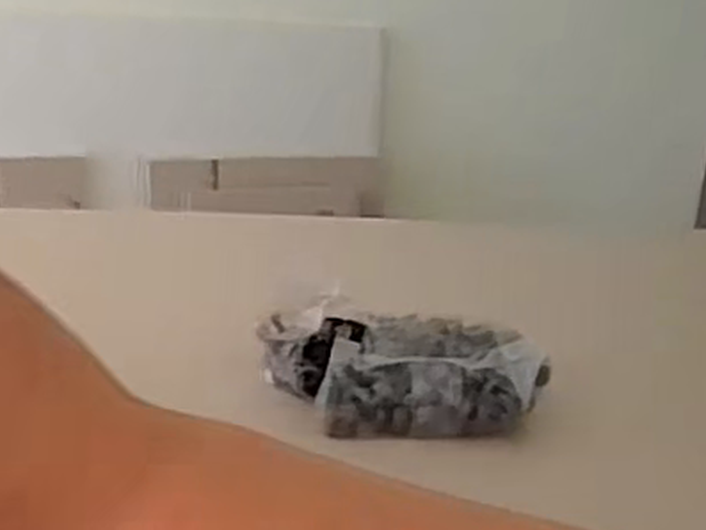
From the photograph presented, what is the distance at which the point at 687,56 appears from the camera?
187.9 centimetres

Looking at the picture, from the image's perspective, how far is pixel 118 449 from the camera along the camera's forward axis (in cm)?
25.6

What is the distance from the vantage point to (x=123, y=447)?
257mm

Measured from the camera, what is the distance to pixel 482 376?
0.394 meters

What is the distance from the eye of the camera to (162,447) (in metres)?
0.259

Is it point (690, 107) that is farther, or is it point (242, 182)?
point (690, 107)

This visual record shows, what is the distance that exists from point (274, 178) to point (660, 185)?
2.912 ft

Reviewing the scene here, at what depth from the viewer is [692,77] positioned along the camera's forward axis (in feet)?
6.132

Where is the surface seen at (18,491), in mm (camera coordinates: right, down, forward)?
(-79, 54, 245)

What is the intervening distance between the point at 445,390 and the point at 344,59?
121.7 centimetres

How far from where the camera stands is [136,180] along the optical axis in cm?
138.5

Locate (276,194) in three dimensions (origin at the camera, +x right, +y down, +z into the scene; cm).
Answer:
(-10.4, -9.6, 141.5)

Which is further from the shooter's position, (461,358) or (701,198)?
(701,198)

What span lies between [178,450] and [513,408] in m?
0.166

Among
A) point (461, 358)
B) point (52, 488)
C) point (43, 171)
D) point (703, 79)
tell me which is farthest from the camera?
point (703, 79)

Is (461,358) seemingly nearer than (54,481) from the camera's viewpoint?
No

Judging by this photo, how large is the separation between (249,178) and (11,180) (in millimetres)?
307

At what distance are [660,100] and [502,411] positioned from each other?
5.547ft

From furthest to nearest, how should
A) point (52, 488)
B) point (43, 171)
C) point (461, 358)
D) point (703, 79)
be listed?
point (703, 79), point (43, 171), point (461, 358), point (52, 488)

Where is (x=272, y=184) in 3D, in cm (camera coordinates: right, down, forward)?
(-10.9, -11.0, 141.3)

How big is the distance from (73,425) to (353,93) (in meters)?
1.335

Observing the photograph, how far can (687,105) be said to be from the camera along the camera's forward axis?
1.886 metres

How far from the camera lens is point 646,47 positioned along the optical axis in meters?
1.971
